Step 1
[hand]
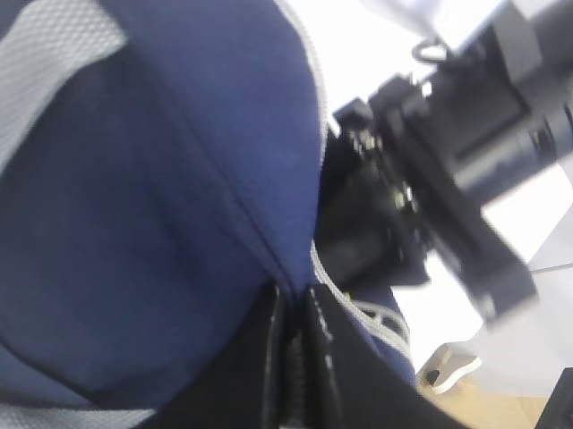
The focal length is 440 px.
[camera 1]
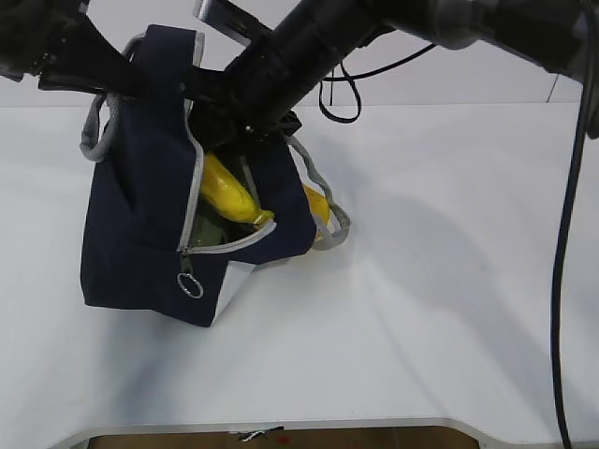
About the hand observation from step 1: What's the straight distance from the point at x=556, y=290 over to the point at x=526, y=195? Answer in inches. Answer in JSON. {"answer_in": 22.0}
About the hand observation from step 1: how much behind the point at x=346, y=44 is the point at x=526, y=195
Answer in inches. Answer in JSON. {"answer_in": 4.5}
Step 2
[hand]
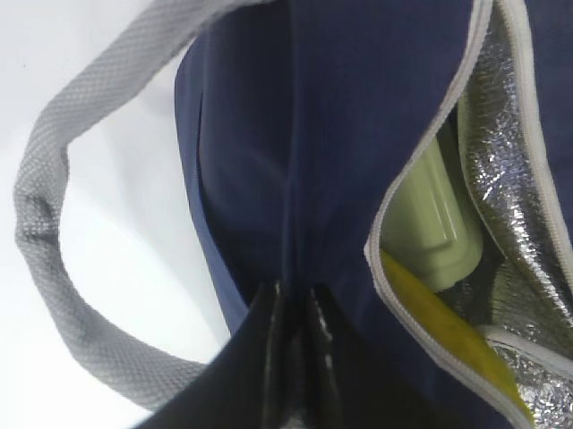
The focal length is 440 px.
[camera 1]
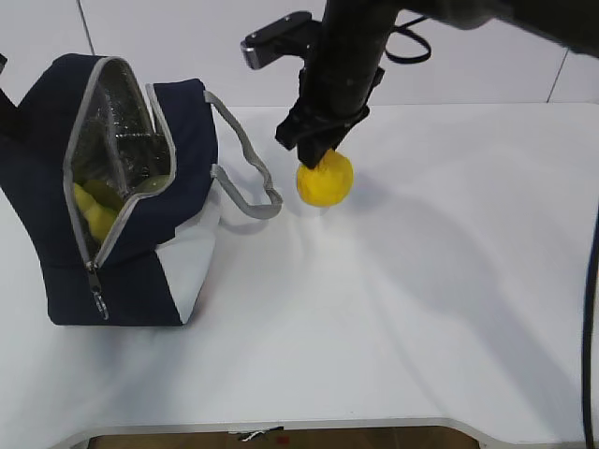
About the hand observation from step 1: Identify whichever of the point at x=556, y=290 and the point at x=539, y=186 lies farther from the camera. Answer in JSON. {"answer": "point at x=556, y=290"}
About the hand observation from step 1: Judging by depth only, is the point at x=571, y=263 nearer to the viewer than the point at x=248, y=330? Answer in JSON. {"answer": false}
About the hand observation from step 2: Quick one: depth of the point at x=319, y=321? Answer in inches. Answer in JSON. {"answer_in": 3.7}
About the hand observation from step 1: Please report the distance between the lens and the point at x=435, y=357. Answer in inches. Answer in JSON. {"answer_in": 57.3}
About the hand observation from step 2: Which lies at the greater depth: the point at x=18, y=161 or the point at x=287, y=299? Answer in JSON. {"answer": "point at x=18, y=161"}
